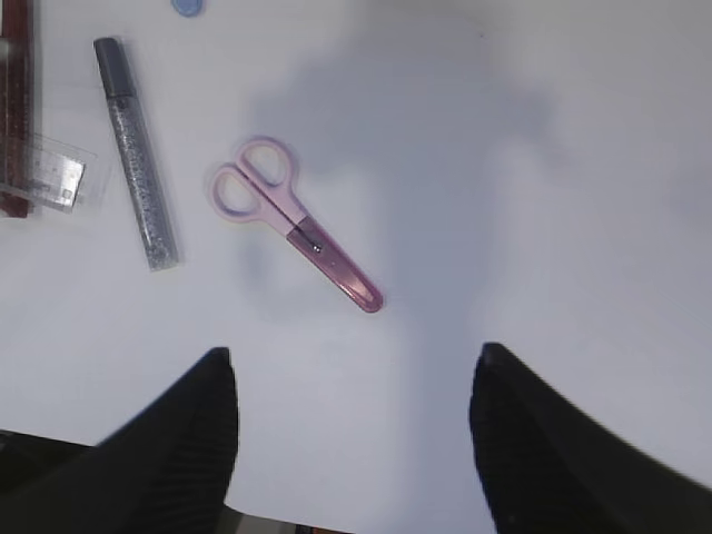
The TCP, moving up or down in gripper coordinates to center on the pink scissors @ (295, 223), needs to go 4 cm down.
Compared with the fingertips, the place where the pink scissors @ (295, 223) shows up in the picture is higher.
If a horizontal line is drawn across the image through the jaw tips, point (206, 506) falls below it.
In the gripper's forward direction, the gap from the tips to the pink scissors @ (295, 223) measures 19 cm.
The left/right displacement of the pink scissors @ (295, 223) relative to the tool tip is 3 cm left.
